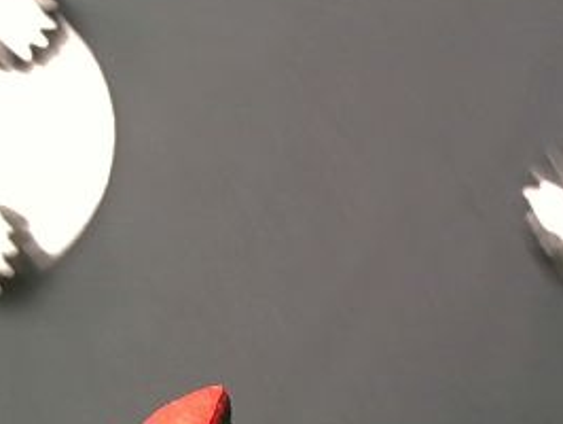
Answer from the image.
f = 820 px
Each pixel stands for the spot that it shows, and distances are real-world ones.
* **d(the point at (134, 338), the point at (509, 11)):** 213 mm
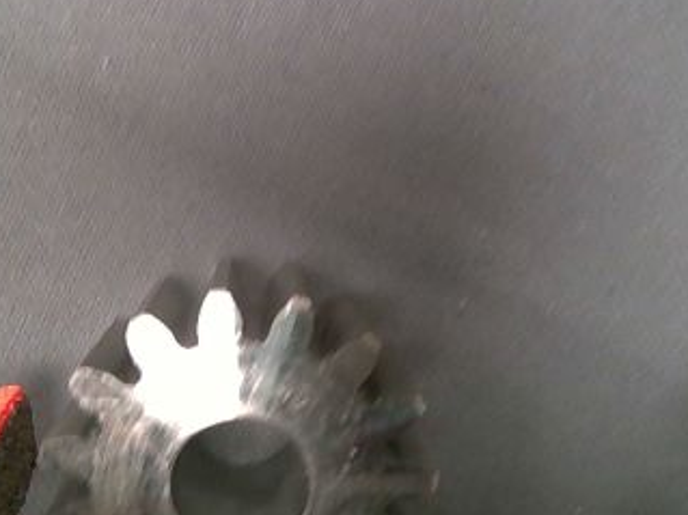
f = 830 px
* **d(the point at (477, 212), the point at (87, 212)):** 51 mm
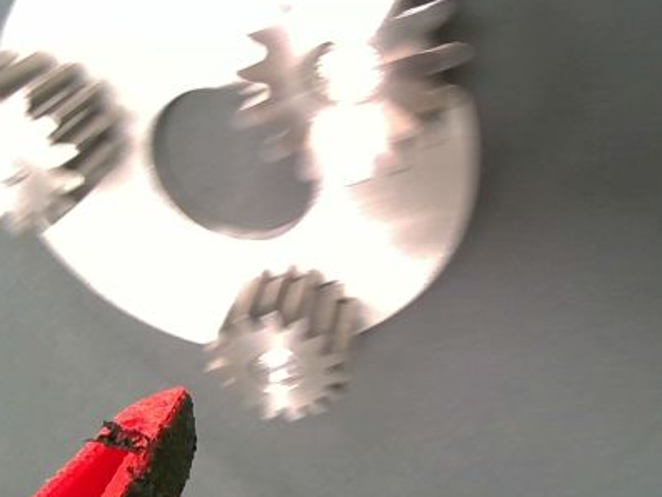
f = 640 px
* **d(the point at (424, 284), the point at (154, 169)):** 86 mm
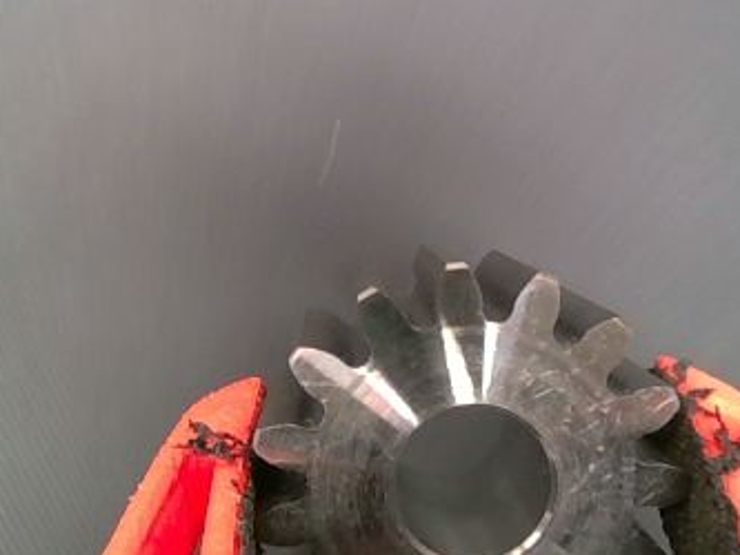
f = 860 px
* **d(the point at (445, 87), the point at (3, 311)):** 80 mm
